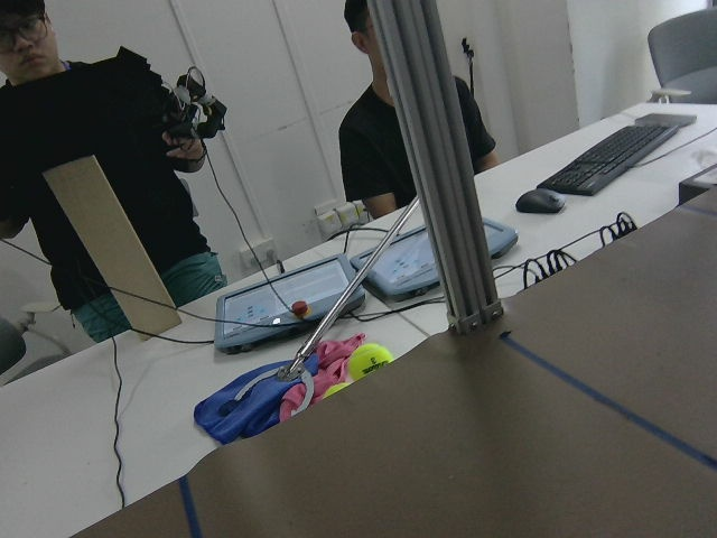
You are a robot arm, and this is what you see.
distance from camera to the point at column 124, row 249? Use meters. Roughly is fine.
1.02 metres

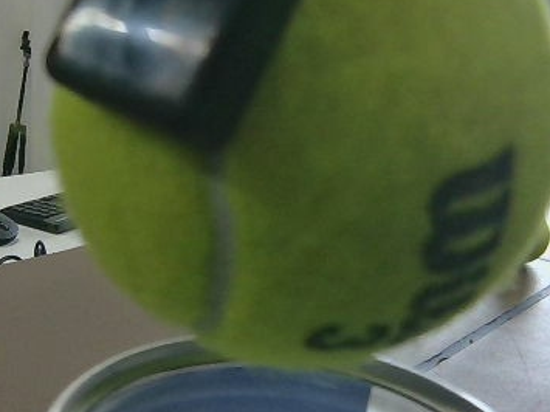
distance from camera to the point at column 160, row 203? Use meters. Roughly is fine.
0.13 metres

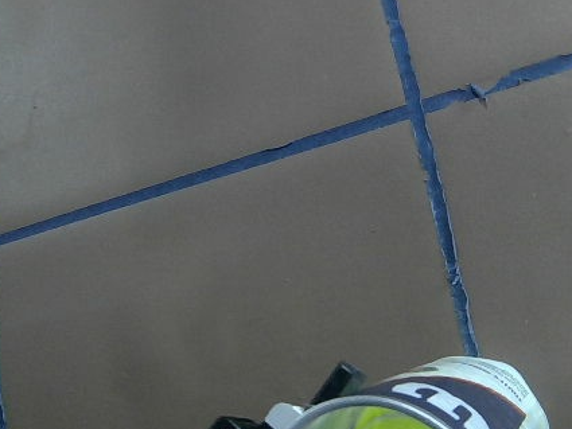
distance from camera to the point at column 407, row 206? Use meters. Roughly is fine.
0.41 metres

